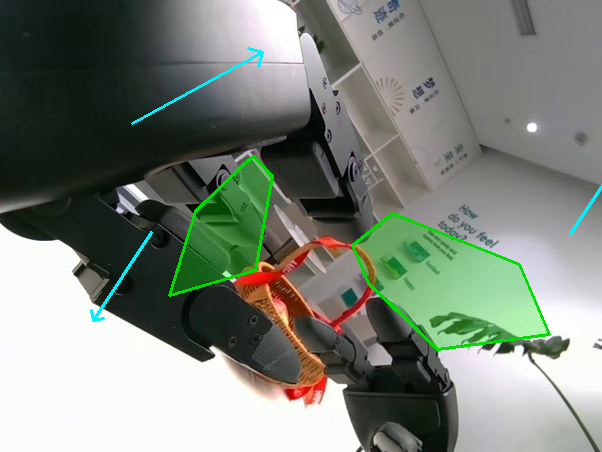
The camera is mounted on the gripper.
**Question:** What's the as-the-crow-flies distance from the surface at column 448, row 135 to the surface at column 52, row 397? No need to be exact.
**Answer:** Approximately 14 feet.

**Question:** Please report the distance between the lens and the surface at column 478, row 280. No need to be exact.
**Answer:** Approximately 10 feet.

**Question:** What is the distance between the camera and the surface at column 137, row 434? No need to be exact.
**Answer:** Approximately 1 foot.

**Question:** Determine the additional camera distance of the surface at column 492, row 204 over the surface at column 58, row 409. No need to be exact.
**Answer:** Approximately 11 feet.

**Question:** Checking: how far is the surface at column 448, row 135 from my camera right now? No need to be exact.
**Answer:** Approximately 13 feet.

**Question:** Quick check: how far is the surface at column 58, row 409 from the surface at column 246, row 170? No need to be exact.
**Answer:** Approximately 13 feet.

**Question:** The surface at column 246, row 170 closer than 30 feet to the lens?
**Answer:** Yes.

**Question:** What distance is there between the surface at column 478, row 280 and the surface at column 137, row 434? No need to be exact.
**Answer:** Approximately 11 feet.

